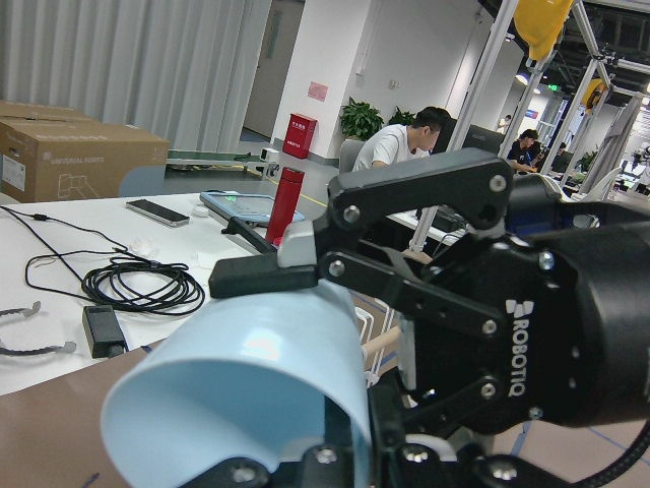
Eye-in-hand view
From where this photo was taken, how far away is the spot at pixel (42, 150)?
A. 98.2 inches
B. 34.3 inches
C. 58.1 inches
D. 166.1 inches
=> A
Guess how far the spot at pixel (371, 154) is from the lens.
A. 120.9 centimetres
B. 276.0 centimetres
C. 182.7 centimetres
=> B
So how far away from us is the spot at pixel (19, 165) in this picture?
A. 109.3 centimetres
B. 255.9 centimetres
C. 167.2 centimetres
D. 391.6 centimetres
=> B
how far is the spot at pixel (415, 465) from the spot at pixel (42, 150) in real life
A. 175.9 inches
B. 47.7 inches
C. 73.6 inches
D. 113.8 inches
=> D
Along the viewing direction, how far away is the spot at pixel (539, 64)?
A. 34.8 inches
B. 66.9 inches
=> B
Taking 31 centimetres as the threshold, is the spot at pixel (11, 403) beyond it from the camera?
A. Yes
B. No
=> A
